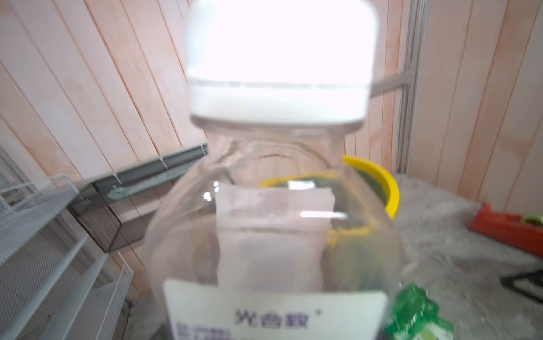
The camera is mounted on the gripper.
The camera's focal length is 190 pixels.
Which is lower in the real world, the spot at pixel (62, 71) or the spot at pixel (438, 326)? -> spot at pixel (438, 326)
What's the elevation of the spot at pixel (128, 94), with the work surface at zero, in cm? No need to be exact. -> 54
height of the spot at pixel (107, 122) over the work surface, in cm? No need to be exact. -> 50
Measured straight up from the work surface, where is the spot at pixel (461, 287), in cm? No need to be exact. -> 0
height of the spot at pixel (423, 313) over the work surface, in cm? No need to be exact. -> 7
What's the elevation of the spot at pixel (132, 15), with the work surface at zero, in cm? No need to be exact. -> 68
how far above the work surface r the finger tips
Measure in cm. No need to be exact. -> 42
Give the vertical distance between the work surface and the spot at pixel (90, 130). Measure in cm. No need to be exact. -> 49
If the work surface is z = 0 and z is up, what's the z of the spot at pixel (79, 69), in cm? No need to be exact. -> 61
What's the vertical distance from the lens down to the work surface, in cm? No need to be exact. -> 51
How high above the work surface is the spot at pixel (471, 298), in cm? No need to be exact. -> 0
